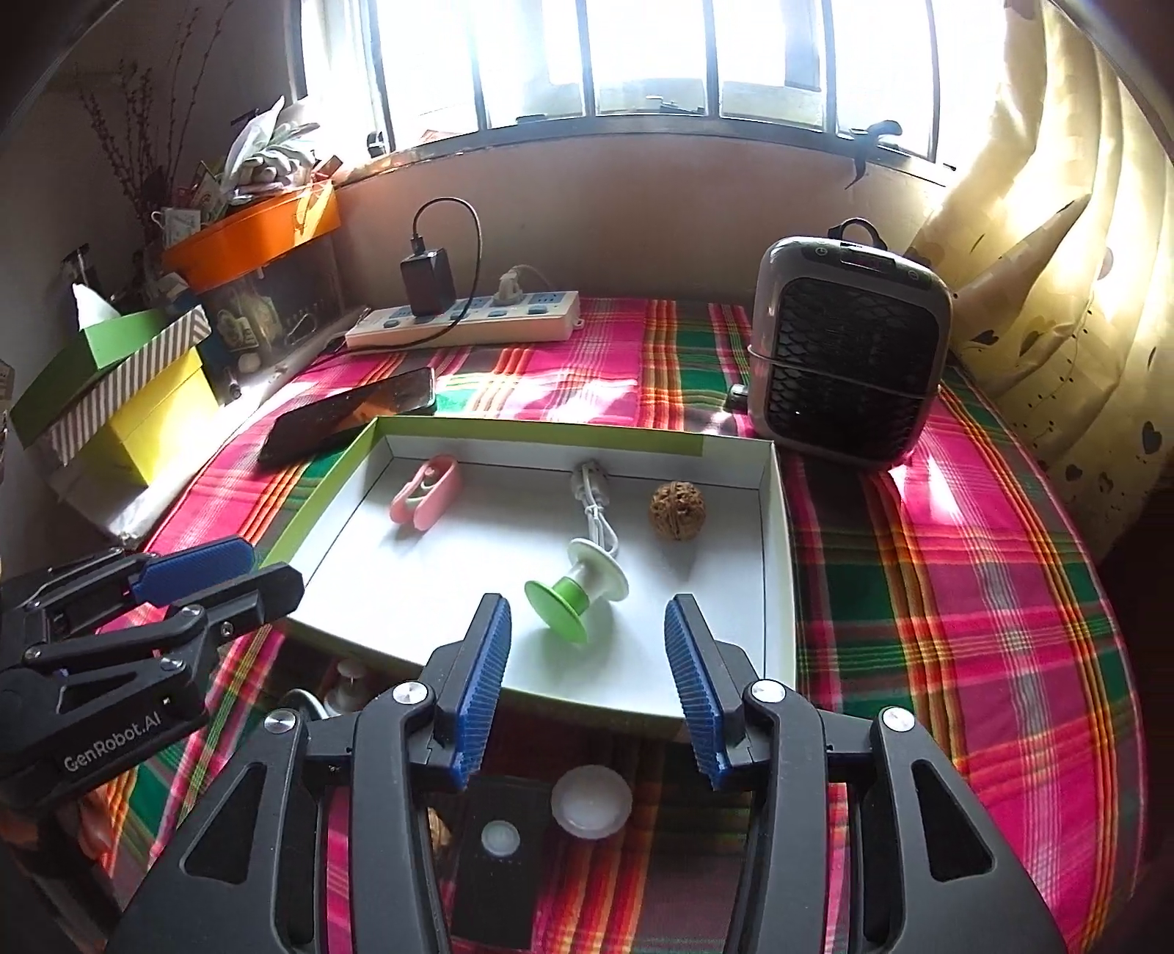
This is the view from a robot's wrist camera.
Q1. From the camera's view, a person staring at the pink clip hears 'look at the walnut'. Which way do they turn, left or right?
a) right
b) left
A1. a

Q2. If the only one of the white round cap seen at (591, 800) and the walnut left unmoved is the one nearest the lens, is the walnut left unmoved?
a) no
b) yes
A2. a

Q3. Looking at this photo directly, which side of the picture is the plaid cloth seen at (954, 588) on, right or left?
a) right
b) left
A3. a

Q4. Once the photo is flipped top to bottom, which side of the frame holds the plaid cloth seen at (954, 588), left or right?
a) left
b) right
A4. b

